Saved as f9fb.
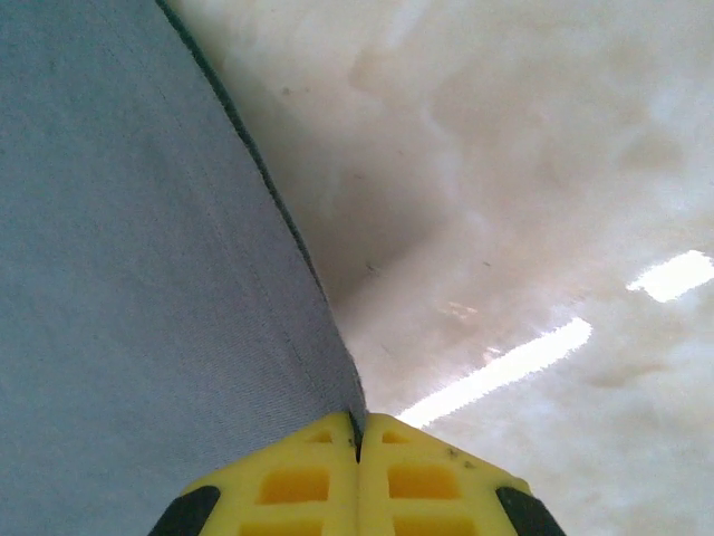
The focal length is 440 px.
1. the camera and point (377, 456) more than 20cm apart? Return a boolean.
false
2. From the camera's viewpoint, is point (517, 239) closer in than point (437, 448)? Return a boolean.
false
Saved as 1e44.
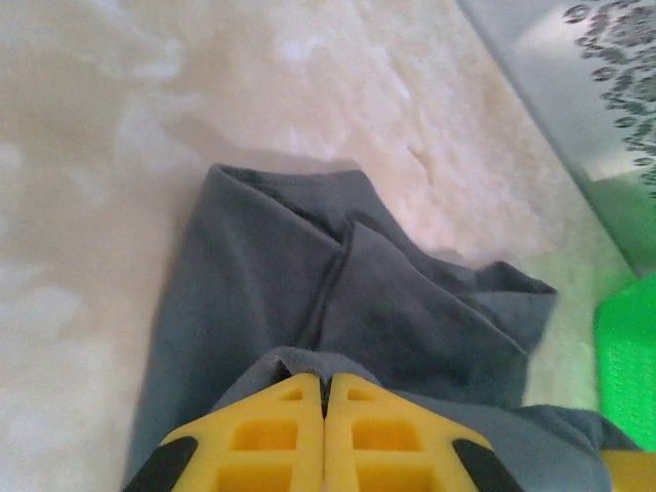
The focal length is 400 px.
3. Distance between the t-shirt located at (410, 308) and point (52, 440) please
15.1cm
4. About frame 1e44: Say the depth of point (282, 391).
8.2cm
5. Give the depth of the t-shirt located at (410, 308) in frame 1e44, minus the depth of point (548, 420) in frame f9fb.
6.1cm
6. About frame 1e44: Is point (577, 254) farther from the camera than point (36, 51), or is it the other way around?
point (577, 254)
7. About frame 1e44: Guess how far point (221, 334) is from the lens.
14.8cm
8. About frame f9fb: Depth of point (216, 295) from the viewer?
15.4cm
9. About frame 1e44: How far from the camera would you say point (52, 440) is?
11.8cm
